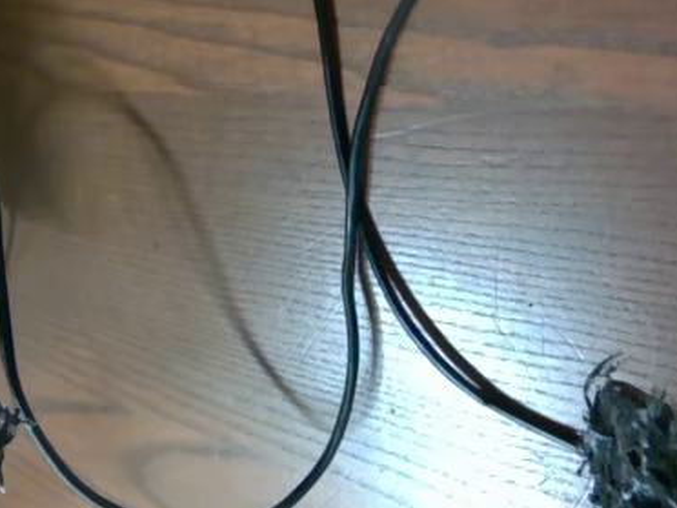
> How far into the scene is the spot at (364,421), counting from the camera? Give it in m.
0.267 meters
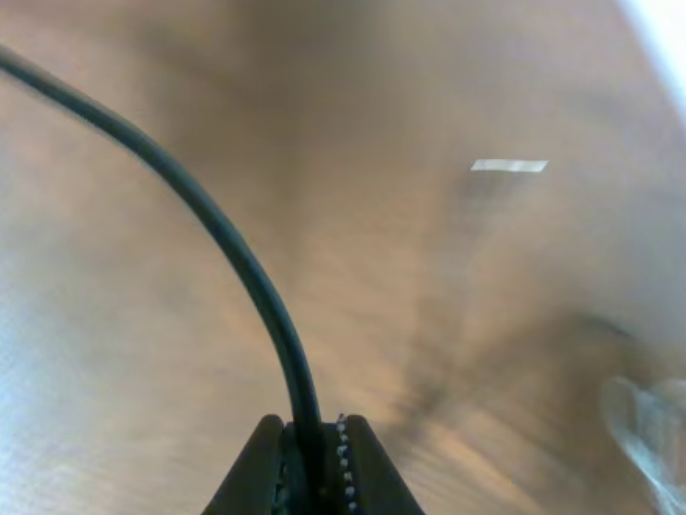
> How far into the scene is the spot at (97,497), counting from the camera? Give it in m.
0.195 meters
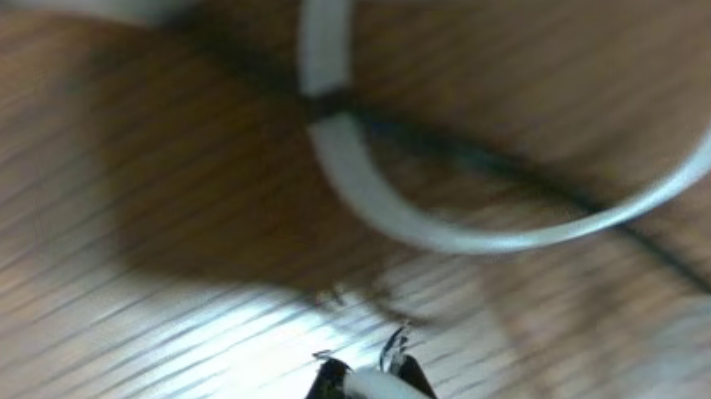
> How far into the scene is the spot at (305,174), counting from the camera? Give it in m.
0.111 meters
